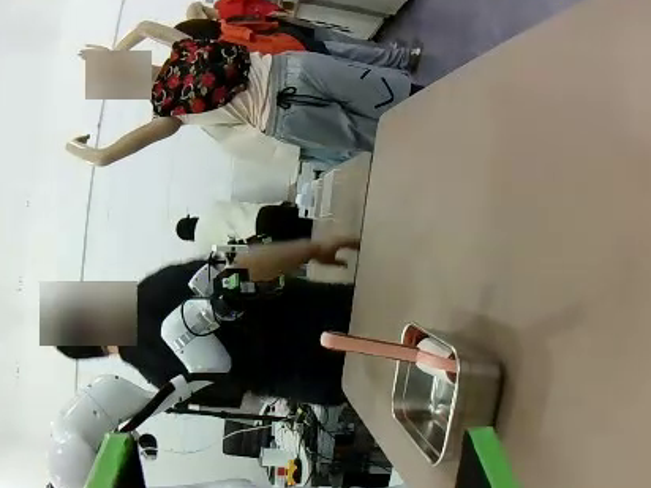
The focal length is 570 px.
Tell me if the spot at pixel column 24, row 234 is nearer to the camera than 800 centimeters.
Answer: yes
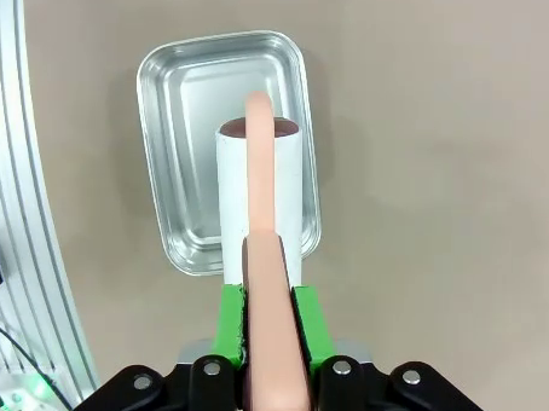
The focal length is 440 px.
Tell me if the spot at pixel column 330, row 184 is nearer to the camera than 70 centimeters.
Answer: yes
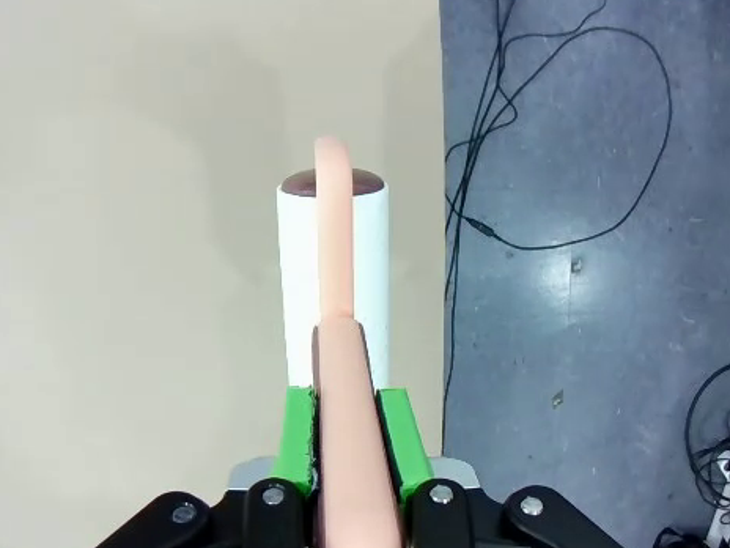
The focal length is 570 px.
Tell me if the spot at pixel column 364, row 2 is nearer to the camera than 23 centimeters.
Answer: no
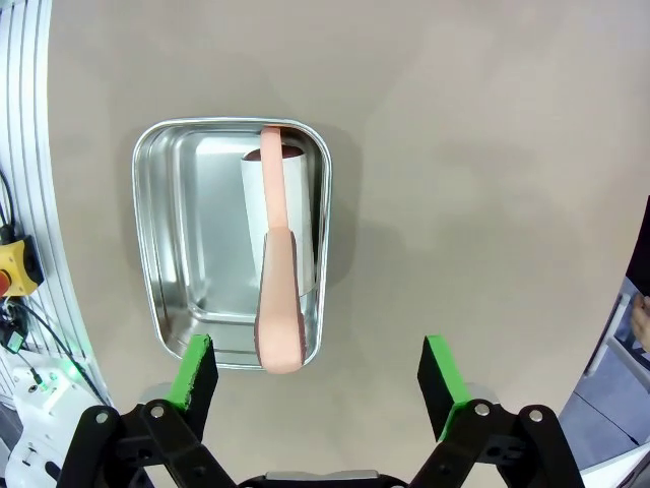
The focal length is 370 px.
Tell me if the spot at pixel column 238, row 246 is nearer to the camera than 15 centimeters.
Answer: no
